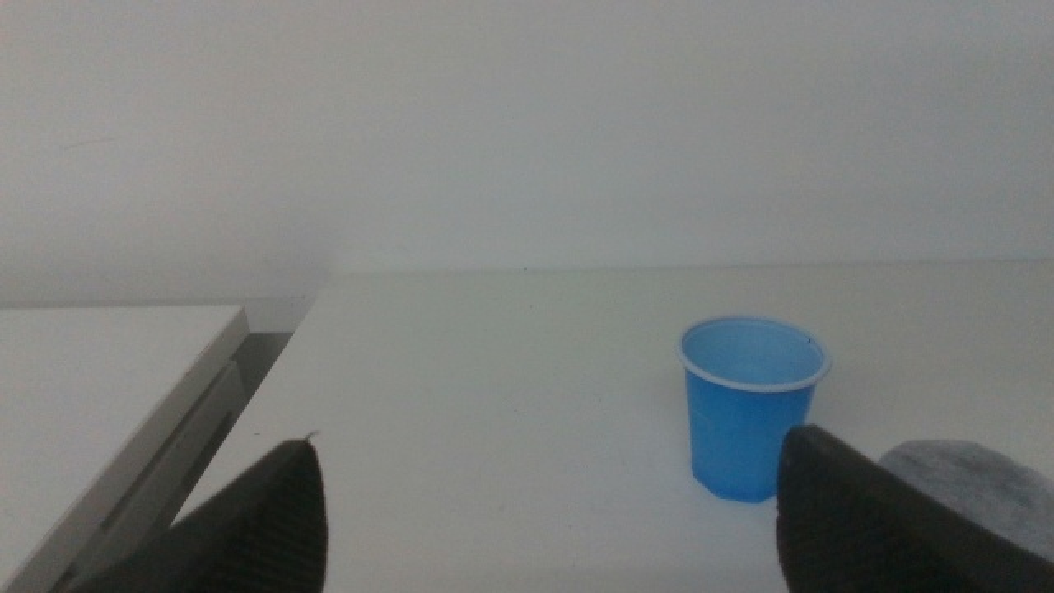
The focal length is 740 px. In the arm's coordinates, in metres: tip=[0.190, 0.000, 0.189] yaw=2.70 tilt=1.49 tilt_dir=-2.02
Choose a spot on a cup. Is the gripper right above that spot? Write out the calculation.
Cup: pixel (755, 361)
Going straight down, the gripper lands: below the picture
Offset right in the picture ≈ 0.114 m
Offset up in the picture ≈ 0.242 m
Picture right, in the arm's axes = (cos(yaw), sin(yaw)) = (cos(2.70), sin(2.70)) = (-0.904, 0.427)
Picture up, in the arm's axes = (-sin(yaw), cos(yaw)) = (-0.427, -0.904)
Move = offset right × picture right + offset up × picture up = 0.114 × (-0.904, 0.427) + 0.242 × (-0.427, -0.904) = (-0.206, -0.170) m
Target = tip + move = (0.190, 0.000) + (-0.206, -0.170) = (-0.016, -0.170) m
Distance to move = √((-0.206)² + (-0.170)²) = 0.267 m
Lined up (within 0.02 m)? 0.267 ≥ 0.02, so no
